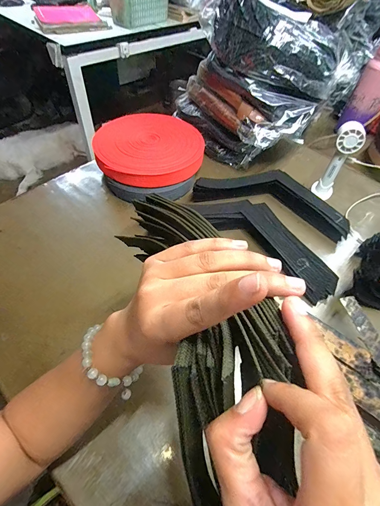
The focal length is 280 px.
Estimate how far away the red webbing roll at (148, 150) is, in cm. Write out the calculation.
Edge pixels: (92, 149), (204, 149)
Actual size ≈ 25.3 cm
Apparent size = 204 − 92 = 112 px
Distance from the camera = focal length × actual size ÷ apparent size = 280 × 25.3 ÷ 112 = 63.2 cm
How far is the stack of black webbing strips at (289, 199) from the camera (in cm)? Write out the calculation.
Edge pixels: (196, 180), (349, 225)
Actual size ≈ 34.1 cm
Apparent size = √((349 − 196)² + (225 − 180)²) = 159 px
Distance from the camera = focal length × actual size ÷ apparent size = 280 × 34.1 ÷ 159 = 60.1 cm
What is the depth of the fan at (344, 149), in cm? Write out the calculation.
Edge pixels: (358, 122), (321, 199)
Actual size ≈ 19.0 cm
Apparent size = √((358 − 321)² + (199 − 122)²) = 85 px
Distance from the camera = focal length × actual size ÷ apparent size = 280 × 19.0 ÷ 85 = 62.6 cm
